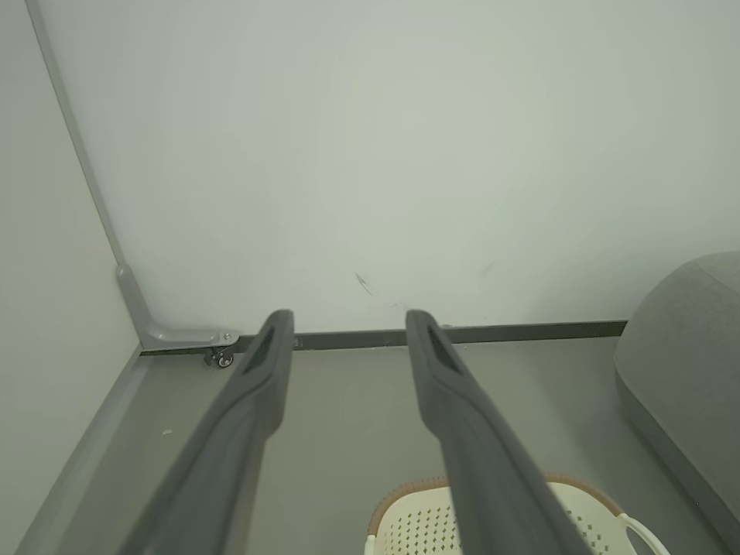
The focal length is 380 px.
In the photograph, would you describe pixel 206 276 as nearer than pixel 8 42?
No

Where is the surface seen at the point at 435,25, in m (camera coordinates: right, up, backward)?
(0.107, 0.415, -0.627)

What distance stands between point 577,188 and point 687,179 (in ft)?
0.762

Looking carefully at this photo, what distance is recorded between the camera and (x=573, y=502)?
45.7 centimetres

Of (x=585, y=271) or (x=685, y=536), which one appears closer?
(x=685, y=536)

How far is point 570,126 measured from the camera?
711mm

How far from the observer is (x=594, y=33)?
63.8 centimetres

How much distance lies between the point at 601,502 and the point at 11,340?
0.805 metres

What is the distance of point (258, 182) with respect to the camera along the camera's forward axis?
735 mm

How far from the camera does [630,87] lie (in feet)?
2.234

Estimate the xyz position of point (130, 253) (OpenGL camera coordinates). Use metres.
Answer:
(-0.517, 0.052, -0.785)

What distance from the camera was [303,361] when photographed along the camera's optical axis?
35.01 inches

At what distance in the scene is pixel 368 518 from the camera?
0.570m

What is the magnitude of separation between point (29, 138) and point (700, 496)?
116.0 cm

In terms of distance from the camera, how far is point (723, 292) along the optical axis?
519 millimetres

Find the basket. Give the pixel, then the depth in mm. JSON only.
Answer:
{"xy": [412, 526], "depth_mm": 486}

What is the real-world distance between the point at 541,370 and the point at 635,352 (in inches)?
9.60

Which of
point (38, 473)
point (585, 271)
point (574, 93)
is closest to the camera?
point (38, 473)
